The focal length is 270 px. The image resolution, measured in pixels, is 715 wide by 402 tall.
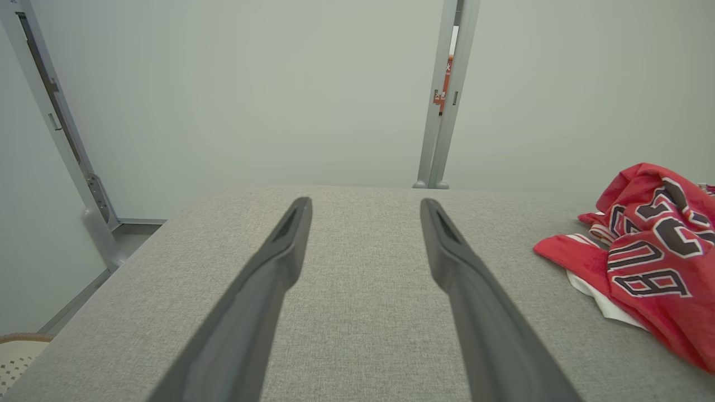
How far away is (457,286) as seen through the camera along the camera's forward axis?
0.07 m

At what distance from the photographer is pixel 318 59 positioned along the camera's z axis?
66.5 cm

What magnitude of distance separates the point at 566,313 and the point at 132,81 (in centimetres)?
98.0

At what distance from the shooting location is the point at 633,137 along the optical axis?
29.93 inches

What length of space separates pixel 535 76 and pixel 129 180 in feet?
3.91

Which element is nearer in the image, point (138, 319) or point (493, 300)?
point (493, 300)

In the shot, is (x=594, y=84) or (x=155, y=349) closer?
(x=155, y=349)

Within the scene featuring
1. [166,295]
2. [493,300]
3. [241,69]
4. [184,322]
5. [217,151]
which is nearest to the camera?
[493,300]

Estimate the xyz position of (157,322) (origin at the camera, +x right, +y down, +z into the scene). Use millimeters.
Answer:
(-190, 124, 251)

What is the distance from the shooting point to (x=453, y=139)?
765mm

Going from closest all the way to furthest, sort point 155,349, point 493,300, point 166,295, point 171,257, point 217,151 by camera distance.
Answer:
1. point 493,300
2. point 155,349
3. point 166,295
4. point 171,257
5. point 217,151

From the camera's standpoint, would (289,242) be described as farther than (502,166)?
No

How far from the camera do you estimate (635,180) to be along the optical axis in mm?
294

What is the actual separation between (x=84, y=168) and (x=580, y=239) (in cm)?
119.3

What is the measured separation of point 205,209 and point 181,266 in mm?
137

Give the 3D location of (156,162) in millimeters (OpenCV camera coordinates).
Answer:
(-595, -89, 790)

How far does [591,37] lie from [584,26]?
0.04 meters

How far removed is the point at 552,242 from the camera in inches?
13.00

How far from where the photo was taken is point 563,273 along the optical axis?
311 mm

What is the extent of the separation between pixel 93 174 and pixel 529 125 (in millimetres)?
1292

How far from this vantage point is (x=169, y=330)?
244mm

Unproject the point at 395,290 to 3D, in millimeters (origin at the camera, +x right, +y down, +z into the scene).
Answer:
(39, 102, 286)

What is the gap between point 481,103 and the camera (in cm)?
71.6
